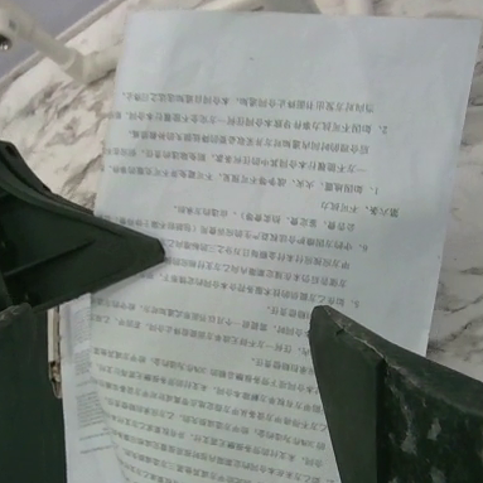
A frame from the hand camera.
[request] How far from the tips of my gripper is the sheet at column 283, row 146?
[reply] roughly 11.5cm
